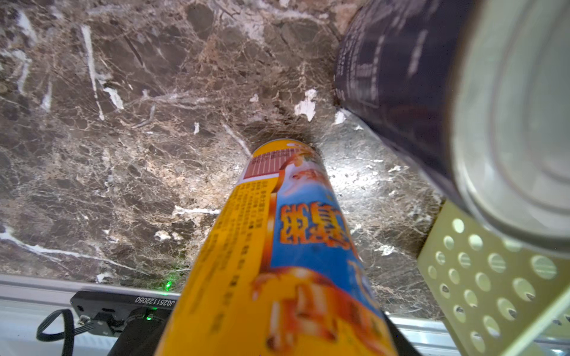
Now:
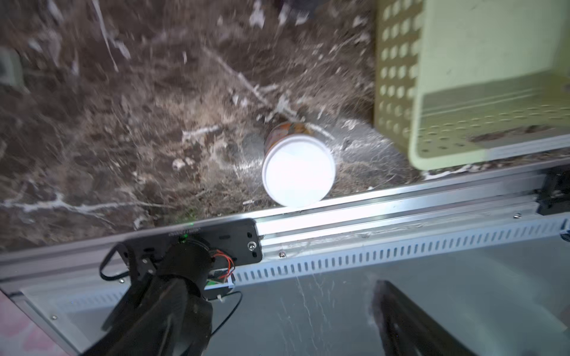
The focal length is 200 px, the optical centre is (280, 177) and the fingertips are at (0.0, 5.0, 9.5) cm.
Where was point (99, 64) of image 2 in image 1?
[79, 105]
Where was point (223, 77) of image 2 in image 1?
[242, 162]
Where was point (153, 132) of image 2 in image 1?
[137, 196]
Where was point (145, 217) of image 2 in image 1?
[112, 274]
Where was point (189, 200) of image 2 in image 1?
[168, 272]
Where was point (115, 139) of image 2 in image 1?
[88, 192]
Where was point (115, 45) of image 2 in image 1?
[105, 90]
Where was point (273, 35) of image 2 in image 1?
[321, 133]
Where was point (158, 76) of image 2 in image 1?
[156, 140]
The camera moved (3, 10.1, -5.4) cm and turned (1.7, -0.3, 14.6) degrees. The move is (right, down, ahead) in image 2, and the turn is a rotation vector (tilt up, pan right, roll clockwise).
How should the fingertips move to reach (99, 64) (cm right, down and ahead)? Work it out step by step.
Same point in image 1: (79, 105)
Lens distortion: small
Corrected for the turn = (79, 105) rotated by (-1.7, 0.3, -14.6) degrees = (72, 164)
Parallax in y = 164 − 64 = 100 px
Pixels from centre = 164 − 177 = -13 px
Depth = (focal length × move down − pixels from centre × move ahead) ÷ parallax = (200 × 10.1 − (-13) × (-5.4)) ÷ 100 = (2020 − 70.2) ÷ 100 = 1949.8 ÷ 100 = 19.5 cm
Right of the camera ≈ -17.7 cm
Down from the camera ≈ -10.4 cm
From the fingertips = (right, down, depth) − fingertips = (-17.7, -10.4, 19.5) − (0.0, 5.0, 9.5) = (-17.7, -15.4, 10.0) cm
Between the fingers? no
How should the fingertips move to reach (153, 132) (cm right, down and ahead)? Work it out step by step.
Same point in image 1: (137, 196)
Lens distortion: small
Corrected for the turn = (137, 196) rotated by (-1.7, 0.3, -14.6) degrees = (148, 237)
Parallax in y = 237 − 132 = 105 px
Pixels from centre = 237 − 177 = 60 px
Depth = (focal length × move down − pixels from centre × move ahead) ÷ parallax = (200 × 10.1 − 60 × (-5.4)) ÷ 105 = (2020 − (-324)) ÷ 105 = 2344 ÷ 105 = 22.3 cm
Right of the camera ≈ -14.2 cm
Down from the camera ≈ -4.7 cm
From the fingertips = (right, down, depth) − fingertips = (-14.2, -4.7, 22.3) − (0.0, 5.0, 9.5) = (-14.2, -9.7, 12.8) cm
Between the fingers? no
